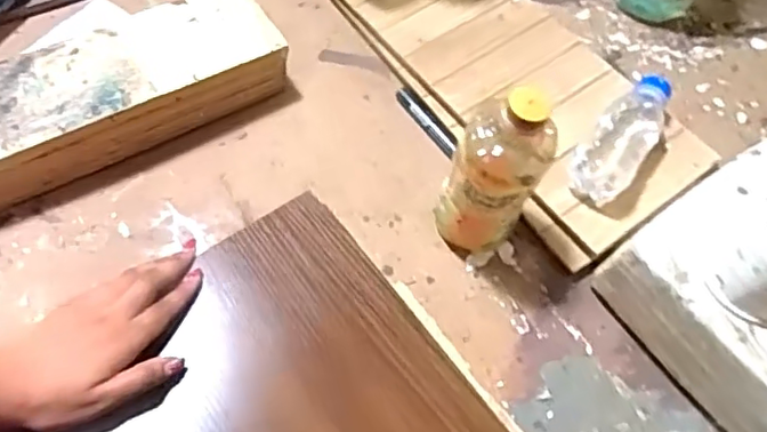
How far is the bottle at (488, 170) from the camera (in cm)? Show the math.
Endpoints: (540, 91), (447, 244)
Physical span ≈ 14.7 cm
Apparent span = √((540 − 447)² + (244 − 91)²) = 179 px
Focal length ≈ 670 px
Depth = focal length × physical span / apparent span = 670 × 14.7 / 179 = 55.0 cm
